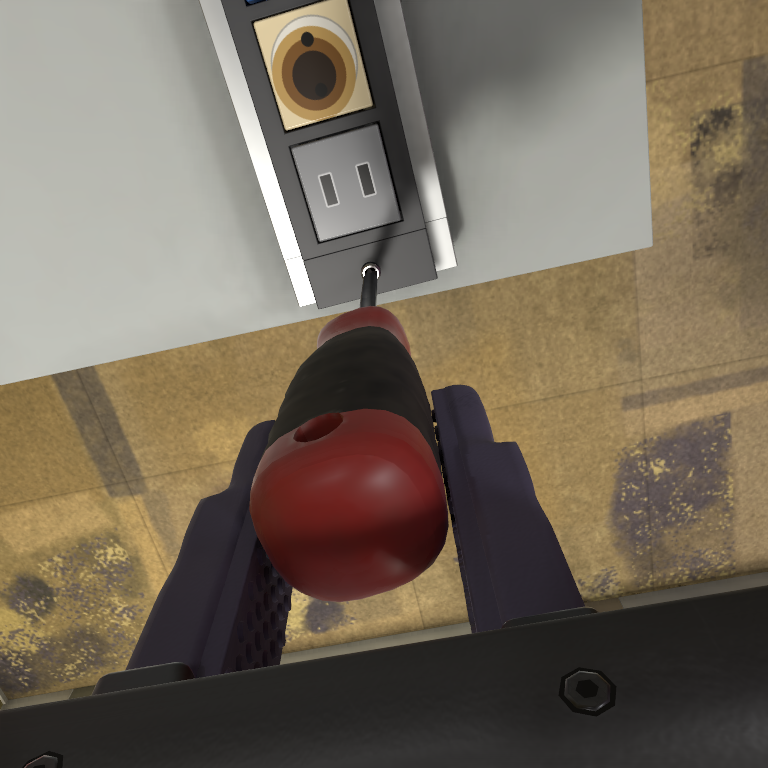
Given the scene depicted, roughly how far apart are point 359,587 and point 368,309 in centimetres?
9.4

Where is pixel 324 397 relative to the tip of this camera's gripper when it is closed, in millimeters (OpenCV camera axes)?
(-7, -11, -35)

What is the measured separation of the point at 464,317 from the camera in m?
1.12

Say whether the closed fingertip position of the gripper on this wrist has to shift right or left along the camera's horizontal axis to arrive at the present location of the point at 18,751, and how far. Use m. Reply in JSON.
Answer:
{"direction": "left", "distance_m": 0.031}

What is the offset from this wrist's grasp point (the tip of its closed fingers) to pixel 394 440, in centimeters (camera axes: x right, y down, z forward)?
(0.5, -0.4, -5.2)

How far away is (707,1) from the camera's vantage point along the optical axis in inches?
36.52

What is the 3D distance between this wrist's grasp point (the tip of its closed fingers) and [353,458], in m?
0.06

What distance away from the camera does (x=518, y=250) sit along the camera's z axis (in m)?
0.34

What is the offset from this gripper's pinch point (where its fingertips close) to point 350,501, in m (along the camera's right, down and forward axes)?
(-0.001, 0.004, -0.056)

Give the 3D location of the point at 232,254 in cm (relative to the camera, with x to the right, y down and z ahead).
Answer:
(-8.1, -6.9, 33.8)

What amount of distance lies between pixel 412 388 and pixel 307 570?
0.04 m

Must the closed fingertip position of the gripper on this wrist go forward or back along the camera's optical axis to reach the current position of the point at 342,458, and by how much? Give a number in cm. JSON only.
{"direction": "back", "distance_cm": 5.5}

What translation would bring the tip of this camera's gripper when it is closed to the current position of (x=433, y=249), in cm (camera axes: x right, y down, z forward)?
(2.7, -7.7, 15.0)

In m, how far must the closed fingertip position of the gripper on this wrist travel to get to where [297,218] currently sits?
0.16

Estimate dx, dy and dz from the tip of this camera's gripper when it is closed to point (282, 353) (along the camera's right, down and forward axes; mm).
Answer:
(-178, -68, 988)

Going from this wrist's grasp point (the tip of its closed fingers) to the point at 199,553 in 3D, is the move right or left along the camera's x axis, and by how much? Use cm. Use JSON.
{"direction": "left", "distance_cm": 2.7}

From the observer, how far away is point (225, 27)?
10.40 inches

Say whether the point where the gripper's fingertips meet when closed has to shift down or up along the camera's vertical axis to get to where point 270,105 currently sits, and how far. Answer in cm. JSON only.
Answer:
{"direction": "up", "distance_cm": 12.9}

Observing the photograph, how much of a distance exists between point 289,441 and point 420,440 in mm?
22

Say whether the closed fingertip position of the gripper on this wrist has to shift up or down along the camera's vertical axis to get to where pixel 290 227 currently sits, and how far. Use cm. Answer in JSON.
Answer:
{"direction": "up", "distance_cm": 8.6}
